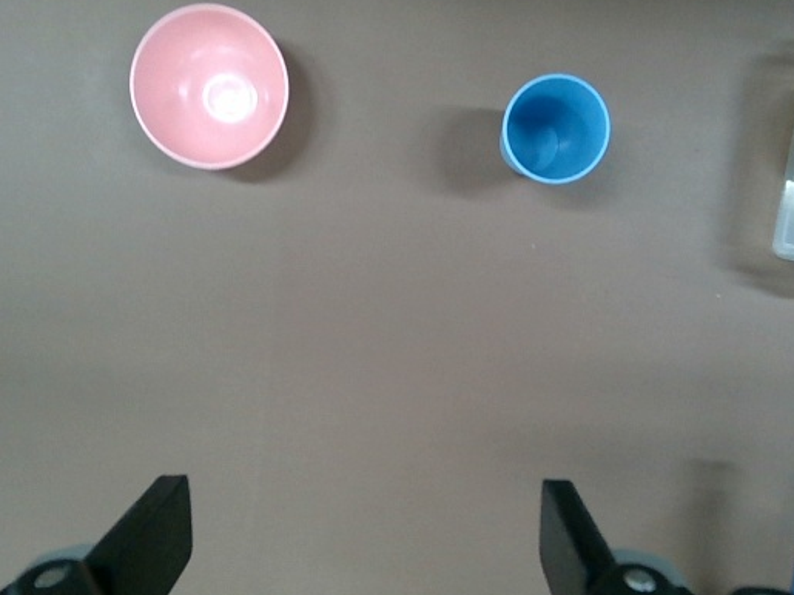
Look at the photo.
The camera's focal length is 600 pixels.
Question: side-to-side offset of the blue cup seen at x=555, y=119 from fingertips
Answer: Right by 144 millimetres.

Question: How far do you have to raise or lower the gripper, in its own frame, to point straight at the blue cup seen at x=555, y=119?
Answer: Up by 155 millimetres.

Question: I want to know how far the blue cup seen at x=555, y=119 is from the camera.
Answer: ~532 millimetres.

